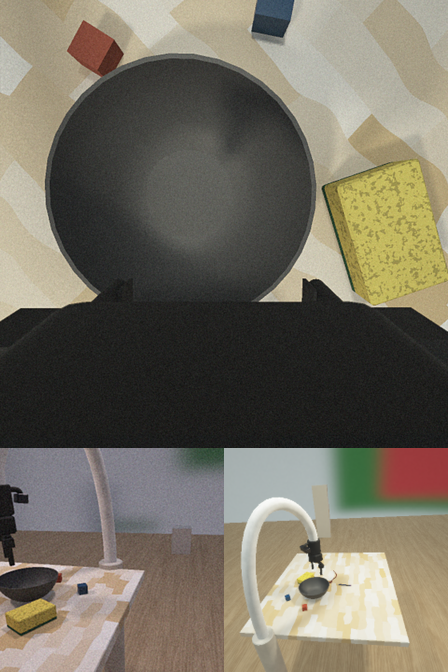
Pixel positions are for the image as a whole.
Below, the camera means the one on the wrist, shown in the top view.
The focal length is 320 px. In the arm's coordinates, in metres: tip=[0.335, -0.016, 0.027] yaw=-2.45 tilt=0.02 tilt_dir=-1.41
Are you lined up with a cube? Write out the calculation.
Cube: at (95, 49)
Going straight down, the gripper lands at: (216, 247)
Offset right in the picture ~ -0.087 m
Offset up in the picture ~ 0.146 m
Picture right, in the arm's axes = (cos(yaw), sin(yaw)) = (cos(-2.45), sin(-2.45)) = (-0.770, -0.638)
Picture up, in the arm's axes = (-sin(yaw), cos(yaw)) = (0.638, -0.770)
Move = offset right * picture right + offset up * picture up = -0.087 * (-0.770, -0.638) + 0.146 * (0.638, -0.770) = (0.160, -0.057) m
Goal = tip + move = (0.335, -0.016) + (0.160, -0.057) = (0.495, -0.073) m
Distance to move = sqrt(0.160**2 + (-0.057)**2) = 0.170 m
Lined up (within 0.02 m)? 0.170 >= 0.02, so no
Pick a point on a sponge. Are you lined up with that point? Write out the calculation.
Sponge: at (387, 231)
Going straight down, the gripper lands at: (216, 247)
Offset right in the picture ~ 0.126 m
Offset up in the picture ~ 0.018 m
Picture right, in the arm's axes = (cos(yaw), sin(yaw)) = (cos(-2.45), sin(-2.45)) = (-0.770, -0.638)
Picture up, in the arm's axes = (-sin(yaw), cos(yaw)) = (0.638, -0.770)
Move = offset right * picture right + offset up * picture up = 0.126 * (-0.770, -0.638) + 0.018 * (0.638, -0.770) = (-0.086, -0.094) m
Goal = tip + move = (0.335, -0.016) + (-0.086, -0.094) = (0.249, -0.110) m
Distance to move = sqrt((-0.086)**2 + (-0.094)**2) = 0.127 m
Lined up (within 0.02 m)? 0.127 >= 0.02, so no
